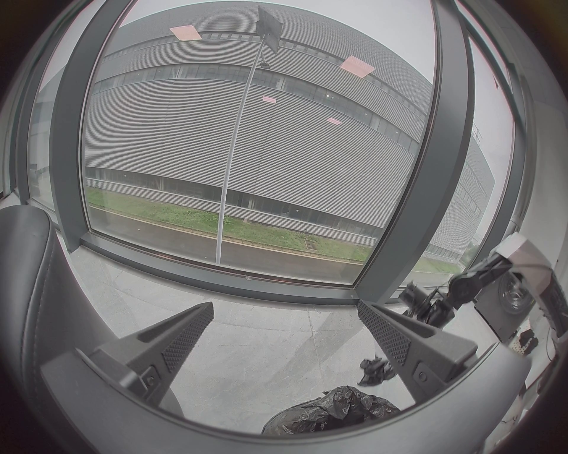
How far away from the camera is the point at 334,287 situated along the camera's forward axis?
66.1 centimetres

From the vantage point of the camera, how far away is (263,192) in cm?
47.2

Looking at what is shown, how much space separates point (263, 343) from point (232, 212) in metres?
0.431

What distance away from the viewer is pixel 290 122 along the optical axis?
15.26 inches

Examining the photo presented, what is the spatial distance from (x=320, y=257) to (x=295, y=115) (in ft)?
1.671

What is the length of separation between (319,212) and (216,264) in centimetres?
44.0

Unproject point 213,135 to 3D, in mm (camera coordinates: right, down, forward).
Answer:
(-208, -269, 380)

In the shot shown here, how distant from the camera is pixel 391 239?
54.0cm

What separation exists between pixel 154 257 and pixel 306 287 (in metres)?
0.639

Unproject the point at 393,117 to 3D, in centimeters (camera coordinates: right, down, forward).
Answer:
(37.0, -38.0, 38.5)

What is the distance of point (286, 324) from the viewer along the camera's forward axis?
0.490 m

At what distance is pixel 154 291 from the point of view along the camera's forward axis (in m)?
0.420

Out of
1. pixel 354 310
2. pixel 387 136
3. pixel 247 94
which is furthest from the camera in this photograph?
pixel 354 310

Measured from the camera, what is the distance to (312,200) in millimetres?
499

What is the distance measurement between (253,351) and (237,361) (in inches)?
2.28

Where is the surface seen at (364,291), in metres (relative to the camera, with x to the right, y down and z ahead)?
(0.358, 0.286, 0.618)

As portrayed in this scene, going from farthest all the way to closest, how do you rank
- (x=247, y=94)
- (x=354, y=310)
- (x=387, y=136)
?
(x=354, y=310)
(x=387, y=136)
(x=247, y=94)

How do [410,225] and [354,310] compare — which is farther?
[354,310]

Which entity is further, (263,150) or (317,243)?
(317,243)

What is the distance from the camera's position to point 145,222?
46.3 centimetres

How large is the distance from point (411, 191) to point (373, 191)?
161 millimetres

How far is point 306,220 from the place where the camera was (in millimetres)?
528
